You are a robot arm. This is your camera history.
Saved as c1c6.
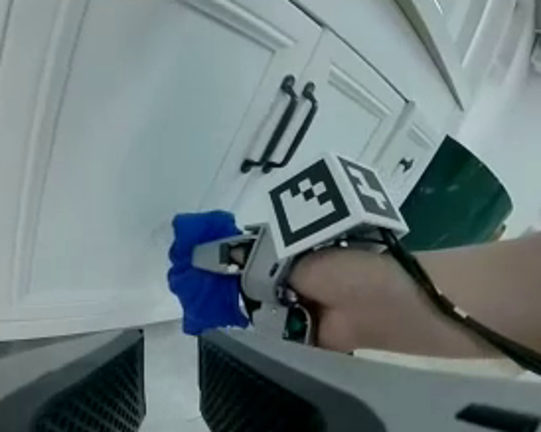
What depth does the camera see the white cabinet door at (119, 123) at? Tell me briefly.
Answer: About 22.3 centimeters from the camera.
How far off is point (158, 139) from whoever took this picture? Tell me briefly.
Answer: 26.0 centimeters from the camera.
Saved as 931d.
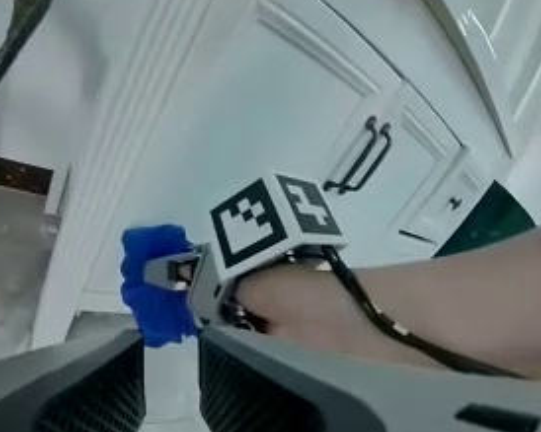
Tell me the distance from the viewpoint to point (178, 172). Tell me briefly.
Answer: 30.9 centimeters or so.
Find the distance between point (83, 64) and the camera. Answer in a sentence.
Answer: Point (83, 64) sits about 54.5 centimeters away.
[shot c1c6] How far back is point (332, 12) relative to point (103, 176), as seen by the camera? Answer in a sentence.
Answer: Depth difference is 5.7 centimeters.
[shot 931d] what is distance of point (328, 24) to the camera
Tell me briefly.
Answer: Estimated at 28.7 centimeters.
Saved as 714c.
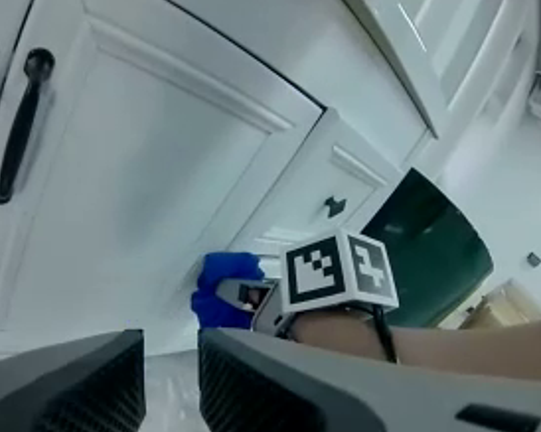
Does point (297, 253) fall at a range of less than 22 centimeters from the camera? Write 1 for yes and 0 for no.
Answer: 0
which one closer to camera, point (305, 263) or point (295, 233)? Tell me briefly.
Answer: Should be point (305, 263).
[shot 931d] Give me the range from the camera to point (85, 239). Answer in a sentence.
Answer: The depth is 29.8 centimeters.
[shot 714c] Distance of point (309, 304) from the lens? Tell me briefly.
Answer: About 25.8 centimeters from the camera.
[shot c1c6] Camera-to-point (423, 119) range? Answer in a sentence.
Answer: It's 59.2 centimeters away.
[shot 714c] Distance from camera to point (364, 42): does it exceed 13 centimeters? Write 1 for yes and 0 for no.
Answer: 1
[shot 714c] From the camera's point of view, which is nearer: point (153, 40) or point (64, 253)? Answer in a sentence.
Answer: Point (153, 40) is closer to the camera.
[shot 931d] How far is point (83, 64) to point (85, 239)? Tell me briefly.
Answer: Just about 50.7 centimeters.
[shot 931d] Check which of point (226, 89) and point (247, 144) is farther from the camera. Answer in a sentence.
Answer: That would be point (247, 144).
